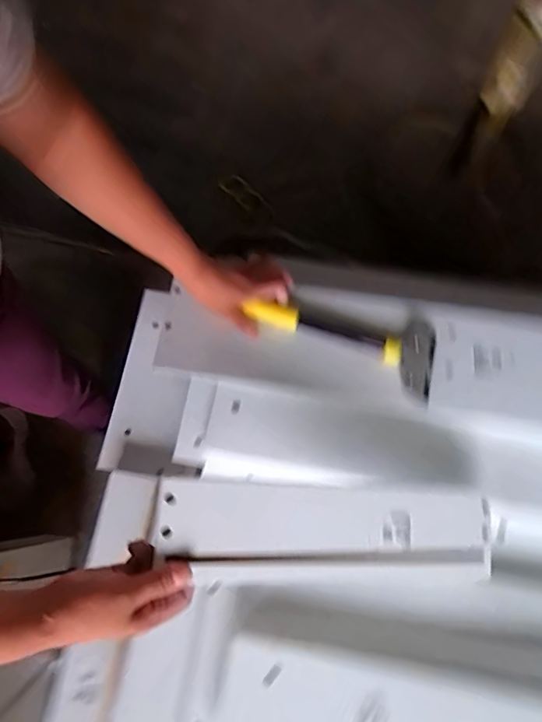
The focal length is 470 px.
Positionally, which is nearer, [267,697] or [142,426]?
[267,697]

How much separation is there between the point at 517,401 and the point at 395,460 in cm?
17.6

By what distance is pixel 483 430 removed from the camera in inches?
24.12

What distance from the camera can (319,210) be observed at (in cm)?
165.2

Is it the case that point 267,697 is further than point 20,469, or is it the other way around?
point 20,469

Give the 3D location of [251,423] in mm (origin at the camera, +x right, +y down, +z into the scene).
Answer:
(-27, 87, 647)

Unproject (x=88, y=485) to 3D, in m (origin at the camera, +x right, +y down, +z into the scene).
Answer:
(-0.446, 0.303, 1.141)

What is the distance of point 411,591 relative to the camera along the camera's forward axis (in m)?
0.614

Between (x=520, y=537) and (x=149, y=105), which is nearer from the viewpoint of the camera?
(x=520, y=537)

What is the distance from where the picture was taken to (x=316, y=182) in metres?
1.635

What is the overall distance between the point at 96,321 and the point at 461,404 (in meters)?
1.009

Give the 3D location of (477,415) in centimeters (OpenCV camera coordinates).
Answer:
(27.3, 7.2, 61.6)

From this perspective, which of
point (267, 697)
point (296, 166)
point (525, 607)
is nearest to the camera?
point (267, 697)

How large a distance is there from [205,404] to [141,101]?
4.984ft

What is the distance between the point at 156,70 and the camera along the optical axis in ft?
5.729

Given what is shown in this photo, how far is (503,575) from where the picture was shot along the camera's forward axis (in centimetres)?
60.7

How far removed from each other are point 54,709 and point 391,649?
0.456m

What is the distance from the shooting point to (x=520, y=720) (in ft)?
1.727

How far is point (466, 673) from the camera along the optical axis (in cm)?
55.0

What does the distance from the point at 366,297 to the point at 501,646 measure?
466 millimetres

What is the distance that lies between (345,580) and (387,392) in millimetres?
260

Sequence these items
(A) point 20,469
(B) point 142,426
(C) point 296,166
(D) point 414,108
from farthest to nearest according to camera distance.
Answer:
(C) point 296,166
(D) point 414,108
(A) point 20,469
(B) point 142,426

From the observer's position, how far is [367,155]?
158.1 cm
